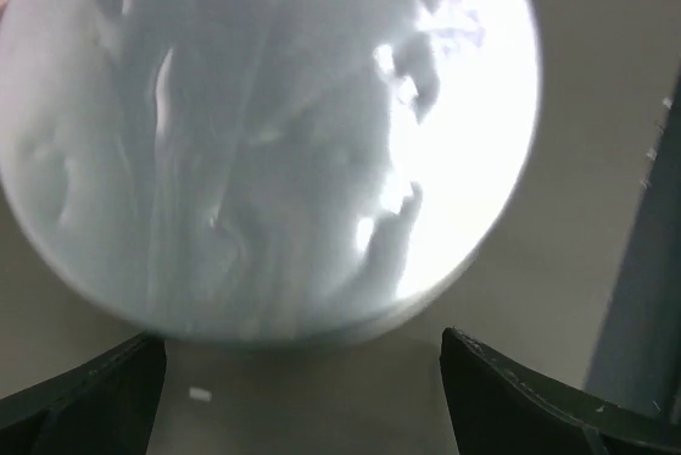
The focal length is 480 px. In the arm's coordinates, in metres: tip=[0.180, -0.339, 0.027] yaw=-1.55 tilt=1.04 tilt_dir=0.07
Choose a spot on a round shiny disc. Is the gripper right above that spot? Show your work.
Round shiny disc: at (240, 165)
Going straight down, the gripper lands at: (304, 344)
Offset right in the picture ≈ 0.000 m
Offset up in the picture ≈ 0.021 m
Picture right, in the arm's axes = (cos(yaw), sin(yaw)) = (cos(-1.55), sin(-1.55)) = (0.021, -1.000)
Picture up, in the arm's axes = (-sin(yaw), cos(yaw)) = (1.000, 0.021)
Move = offset right * picture right + offset up * picture up = 0.000 * (0.021, -1.000) + 0.021 * (1.000, 0.021) = (0.021, 0.000) m
New position = tip + move = (0.180, -0.339) + (0.021, 0.000) = (0.201, -0.339) m
Distance to move = sqrt(0.021^2 + 0.000^2) = 0.021 m
Lined up (within 0.02 m)? 0.021 >= 0.02, so no
